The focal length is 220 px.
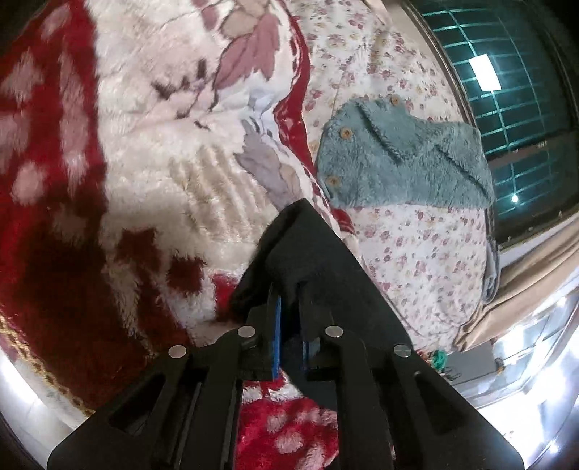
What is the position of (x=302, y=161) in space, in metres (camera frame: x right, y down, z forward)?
(0.028, -0.136, 0.384)

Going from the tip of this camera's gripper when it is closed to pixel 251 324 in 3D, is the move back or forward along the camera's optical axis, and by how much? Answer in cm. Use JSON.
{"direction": "back", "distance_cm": 4.4}

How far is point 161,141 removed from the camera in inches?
4.40

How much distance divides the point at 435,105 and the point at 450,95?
10.4 centimetres

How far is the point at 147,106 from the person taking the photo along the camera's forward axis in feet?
0.331

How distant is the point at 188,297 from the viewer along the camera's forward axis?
0.095 m

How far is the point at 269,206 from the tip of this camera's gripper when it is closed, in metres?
0.077

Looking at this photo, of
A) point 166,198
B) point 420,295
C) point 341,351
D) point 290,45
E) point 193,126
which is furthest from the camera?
point 420,295

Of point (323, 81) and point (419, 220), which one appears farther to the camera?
point (419, 220)

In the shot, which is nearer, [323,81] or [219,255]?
[219,255]

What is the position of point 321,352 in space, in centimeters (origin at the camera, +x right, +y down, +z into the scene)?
(1.3, 4.2, 7.2)

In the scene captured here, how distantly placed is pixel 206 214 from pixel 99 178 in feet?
0.211

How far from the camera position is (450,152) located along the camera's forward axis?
1.523 ft

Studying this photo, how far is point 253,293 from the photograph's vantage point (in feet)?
0.403

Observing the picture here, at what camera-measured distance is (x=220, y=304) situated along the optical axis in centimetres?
10.8

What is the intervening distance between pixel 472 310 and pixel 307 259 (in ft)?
3.539

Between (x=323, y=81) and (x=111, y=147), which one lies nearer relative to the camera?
(x=111, y=147)

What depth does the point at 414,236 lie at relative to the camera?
57.5 cm

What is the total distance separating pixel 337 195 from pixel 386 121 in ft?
0.735

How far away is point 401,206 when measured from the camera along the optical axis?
538 mm

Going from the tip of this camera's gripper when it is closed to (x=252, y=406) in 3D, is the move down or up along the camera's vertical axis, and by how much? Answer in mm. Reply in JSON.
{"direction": "down", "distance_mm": 64}

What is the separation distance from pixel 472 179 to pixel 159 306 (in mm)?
799

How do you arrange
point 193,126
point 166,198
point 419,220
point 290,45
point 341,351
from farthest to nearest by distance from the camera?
point 419,220 → point 290,45 → point 193,126 → point 166,198 → point 341,351

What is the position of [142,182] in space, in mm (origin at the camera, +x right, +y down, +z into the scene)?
(-73, -28, 93)

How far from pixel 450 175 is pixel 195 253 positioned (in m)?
0.686

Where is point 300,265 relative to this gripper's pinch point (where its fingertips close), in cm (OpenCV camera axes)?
(0.9, -1.6, 1.4)

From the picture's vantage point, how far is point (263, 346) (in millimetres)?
73
